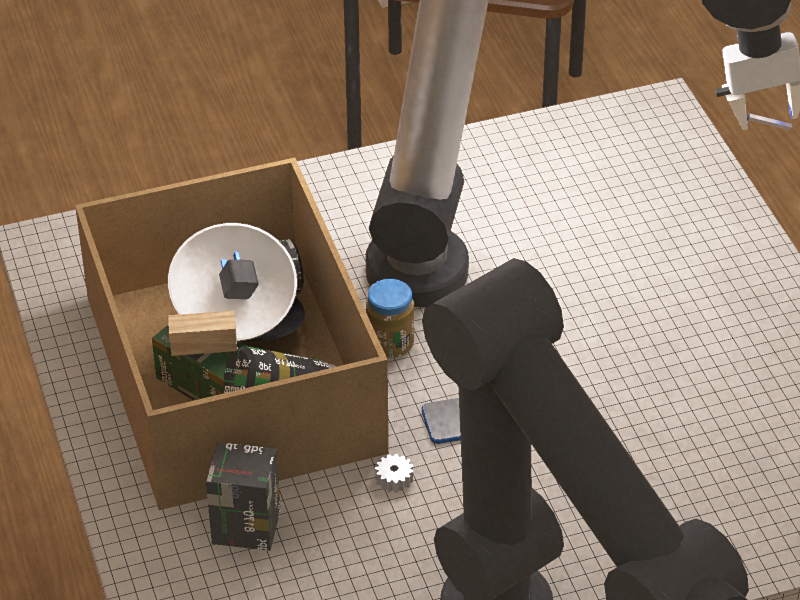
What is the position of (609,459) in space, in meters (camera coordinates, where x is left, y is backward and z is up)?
(-0.216, -2.421, -0.165)

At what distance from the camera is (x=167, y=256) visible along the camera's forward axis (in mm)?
3169

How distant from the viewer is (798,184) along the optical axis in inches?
180.62

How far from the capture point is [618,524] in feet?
7.917

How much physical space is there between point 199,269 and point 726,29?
218.8 centimetres

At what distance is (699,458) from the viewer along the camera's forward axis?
296.9cm

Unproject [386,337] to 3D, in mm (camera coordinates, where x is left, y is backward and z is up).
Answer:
(18, -3067, -49)

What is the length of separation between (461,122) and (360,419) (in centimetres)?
40.5

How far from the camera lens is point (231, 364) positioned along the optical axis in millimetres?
2937

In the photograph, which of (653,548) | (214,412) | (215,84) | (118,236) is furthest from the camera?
(215,84)

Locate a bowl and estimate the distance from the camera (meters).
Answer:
(205, 283), 3.046 meters

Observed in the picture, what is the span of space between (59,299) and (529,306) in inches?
37.62

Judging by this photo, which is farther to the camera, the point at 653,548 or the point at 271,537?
the point at 271,537

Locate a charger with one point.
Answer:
(238,278)

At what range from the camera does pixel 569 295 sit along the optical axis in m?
3.185

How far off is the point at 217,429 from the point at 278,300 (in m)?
0.252

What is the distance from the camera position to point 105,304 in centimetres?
297.6

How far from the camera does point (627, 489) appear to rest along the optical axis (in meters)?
2.416

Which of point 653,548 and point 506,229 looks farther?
point 506,229
